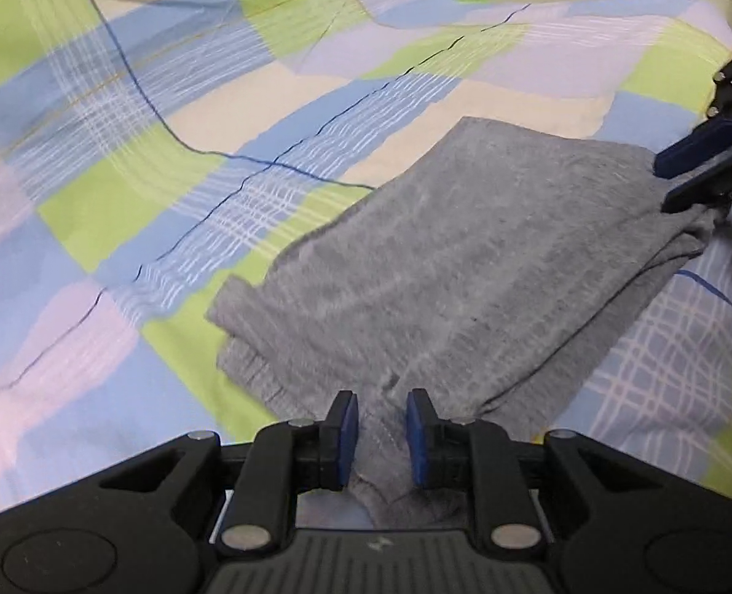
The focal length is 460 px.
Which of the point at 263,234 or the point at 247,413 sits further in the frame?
the point at 263,234

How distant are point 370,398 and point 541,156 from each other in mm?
179

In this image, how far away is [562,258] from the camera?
18.4cm

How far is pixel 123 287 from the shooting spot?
30.3 centimetres

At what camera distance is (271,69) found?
53.0cm

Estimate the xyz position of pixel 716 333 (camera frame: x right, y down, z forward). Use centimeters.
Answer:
(15.3, 1.6, 15.9)

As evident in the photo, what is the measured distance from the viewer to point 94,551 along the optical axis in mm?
50

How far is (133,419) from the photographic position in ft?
0.703

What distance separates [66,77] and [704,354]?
1.912ft

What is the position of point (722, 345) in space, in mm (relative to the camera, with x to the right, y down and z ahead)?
(156, 22, 157)

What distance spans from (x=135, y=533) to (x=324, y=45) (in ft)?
2.063

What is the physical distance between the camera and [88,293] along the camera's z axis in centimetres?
31.6

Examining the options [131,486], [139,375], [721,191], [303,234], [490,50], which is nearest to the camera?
[131,486]

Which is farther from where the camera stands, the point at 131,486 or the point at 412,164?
the point at 412,164

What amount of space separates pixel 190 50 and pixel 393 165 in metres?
0.348

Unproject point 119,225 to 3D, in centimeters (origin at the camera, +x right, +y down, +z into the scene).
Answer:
(-23.9, -6.9, 39.7)

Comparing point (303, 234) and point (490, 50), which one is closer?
point (303, 234)

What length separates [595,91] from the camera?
0.302 m

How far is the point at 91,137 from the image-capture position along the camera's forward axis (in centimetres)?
41.6

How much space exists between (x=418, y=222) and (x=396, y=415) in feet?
0.398

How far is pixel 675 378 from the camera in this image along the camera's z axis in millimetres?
151

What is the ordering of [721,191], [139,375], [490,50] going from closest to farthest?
[721,191] < [139,375] < [490,50]

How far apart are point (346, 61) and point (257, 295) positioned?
1.360ft
